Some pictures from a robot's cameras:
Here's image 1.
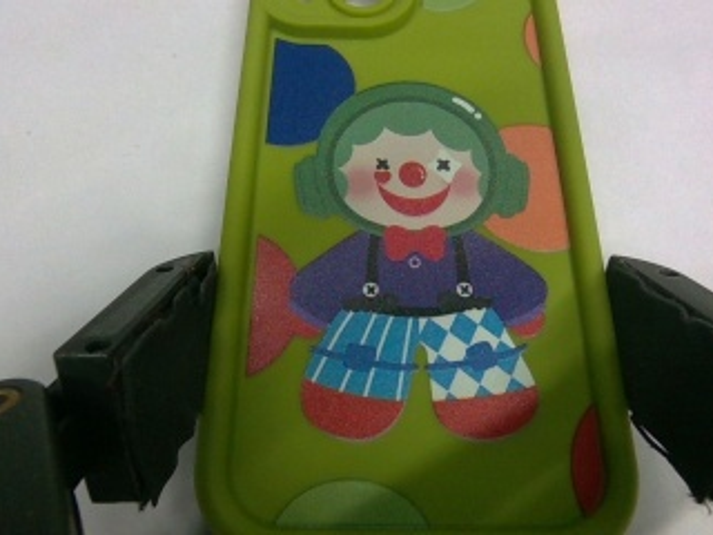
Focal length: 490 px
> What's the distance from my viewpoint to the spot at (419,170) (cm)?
Approximately 9.4 cm.
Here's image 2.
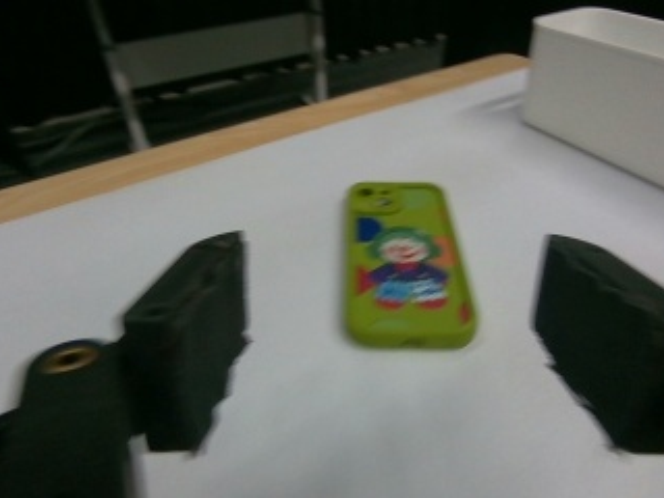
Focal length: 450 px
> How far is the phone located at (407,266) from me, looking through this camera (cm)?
Approximately 28.1 cm.
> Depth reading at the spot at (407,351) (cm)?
Approximately 24.5 cm.
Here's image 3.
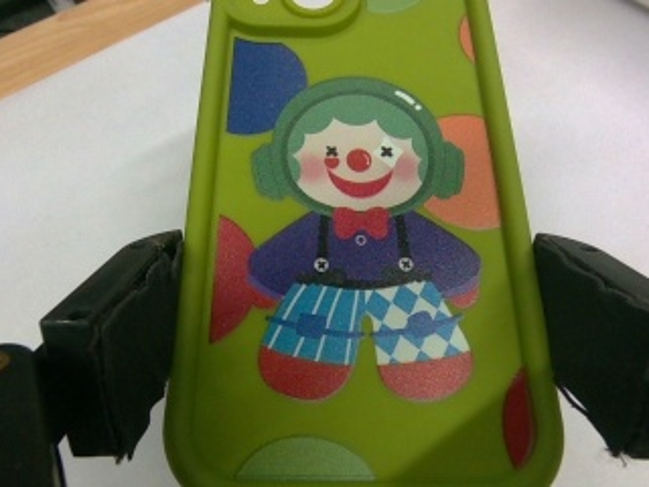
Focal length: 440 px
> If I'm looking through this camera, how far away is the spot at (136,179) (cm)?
Approximately 20.4 cm.
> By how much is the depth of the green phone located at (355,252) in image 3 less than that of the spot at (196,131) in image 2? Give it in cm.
175.4 cm.
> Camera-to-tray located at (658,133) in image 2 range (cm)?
Approximately 33.5 cm.
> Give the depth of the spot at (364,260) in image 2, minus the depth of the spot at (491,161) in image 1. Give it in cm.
19.2 cm.
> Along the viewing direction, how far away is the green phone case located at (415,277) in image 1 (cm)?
Approximately 8.7 cm.
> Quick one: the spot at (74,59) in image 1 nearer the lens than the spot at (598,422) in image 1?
No.
